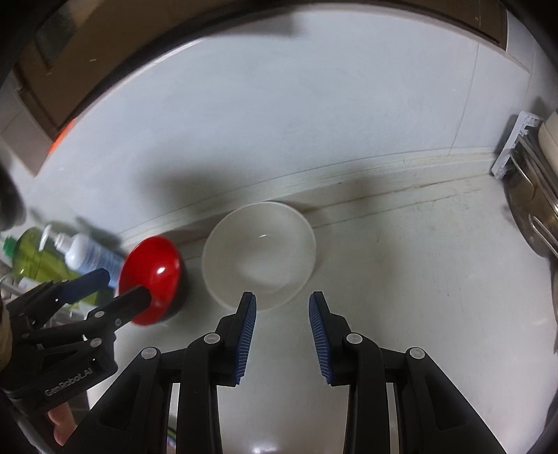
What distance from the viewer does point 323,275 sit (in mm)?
251

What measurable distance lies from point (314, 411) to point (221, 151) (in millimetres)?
297

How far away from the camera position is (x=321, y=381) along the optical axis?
0.194m

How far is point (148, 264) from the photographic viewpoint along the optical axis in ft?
0.874

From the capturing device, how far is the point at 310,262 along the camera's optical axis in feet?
0.743

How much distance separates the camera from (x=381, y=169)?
0.814 feet

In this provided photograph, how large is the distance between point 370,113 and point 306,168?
10.2 centimetres

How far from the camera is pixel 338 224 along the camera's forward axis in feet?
0.910

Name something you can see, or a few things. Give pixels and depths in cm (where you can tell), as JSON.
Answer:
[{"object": "white bowl", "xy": [260, 251], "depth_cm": 28.1}, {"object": "blue label", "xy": [91, 255]}, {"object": "green bottle", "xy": [35, 255]}, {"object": "red bowl", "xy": [153, 262], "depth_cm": 26.8}]

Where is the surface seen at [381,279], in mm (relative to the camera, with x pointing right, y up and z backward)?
(117, -47, -232)

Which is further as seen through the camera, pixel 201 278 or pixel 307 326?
pixel 201 278

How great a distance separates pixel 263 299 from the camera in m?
0.251

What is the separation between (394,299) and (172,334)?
0.964ft

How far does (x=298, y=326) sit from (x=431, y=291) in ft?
0.550

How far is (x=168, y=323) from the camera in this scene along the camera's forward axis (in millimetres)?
261

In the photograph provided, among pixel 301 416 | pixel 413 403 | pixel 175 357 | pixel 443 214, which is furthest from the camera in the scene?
pixel 443 214

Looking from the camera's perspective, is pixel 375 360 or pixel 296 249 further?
pixel 296 249

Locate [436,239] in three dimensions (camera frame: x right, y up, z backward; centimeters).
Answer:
(20.7, 0.2, -23.4)
